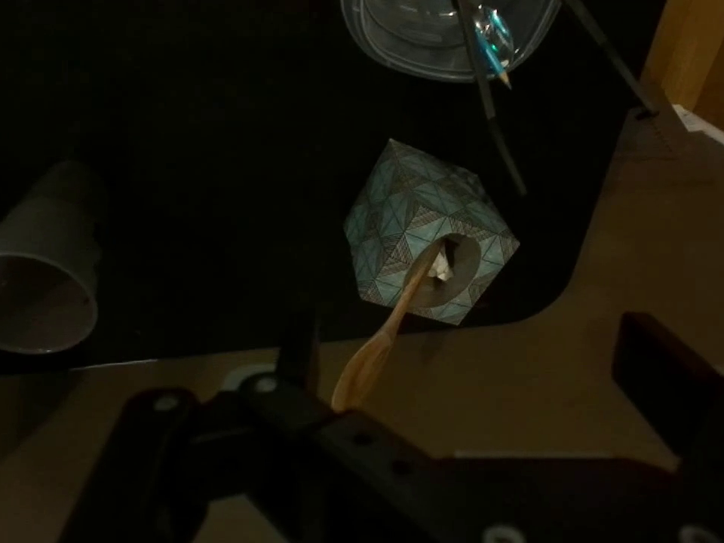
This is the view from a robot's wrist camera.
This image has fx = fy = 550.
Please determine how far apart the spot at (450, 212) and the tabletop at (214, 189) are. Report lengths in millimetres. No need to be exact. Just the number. 243
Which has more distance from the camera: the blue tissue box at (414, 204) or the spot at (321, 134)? spot at (321, 134)
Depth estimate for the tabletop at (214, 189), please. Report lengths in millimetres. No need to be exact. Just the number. 563
